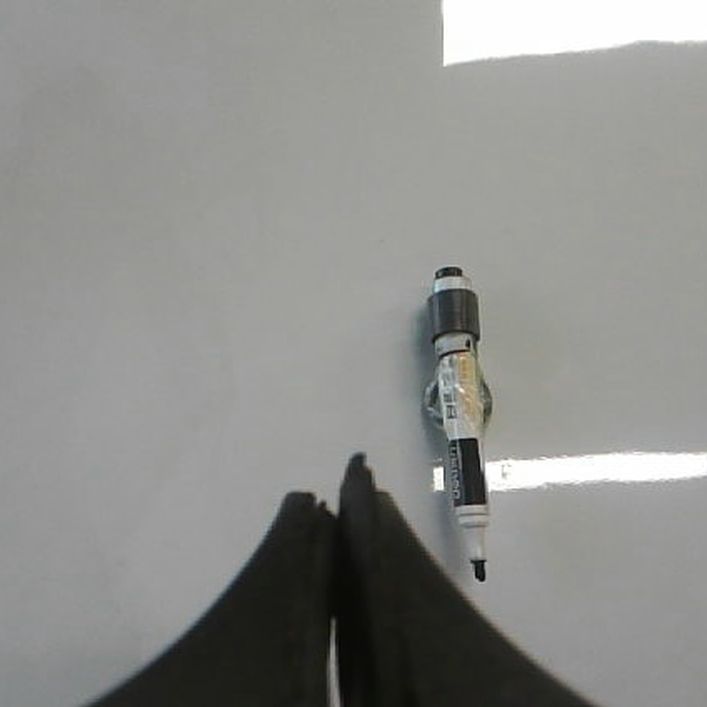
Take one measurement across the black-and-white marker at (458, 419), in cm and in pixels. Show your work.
Physical span ≈ 11.5 cm
Edges: (458, 267), (458, 522)
Span in the image = 522 - 267 = 255 px
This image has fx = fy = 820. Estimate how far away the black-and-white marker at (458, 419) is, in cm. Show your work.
Distance from the camera = focal length · physical span / span in the image = 820 · 11.5 / 255 = 37.0 cm
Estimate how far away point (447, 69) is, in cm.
41.6
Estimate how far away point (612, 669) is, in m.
0.35
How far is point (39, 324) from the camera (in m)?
0.40
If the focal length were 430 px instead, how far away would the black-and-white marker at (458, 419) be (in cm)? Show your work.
Distance from the camera = focal length · physical span / span in the image = 430 · 11.5 / 255 = 19.4 cm
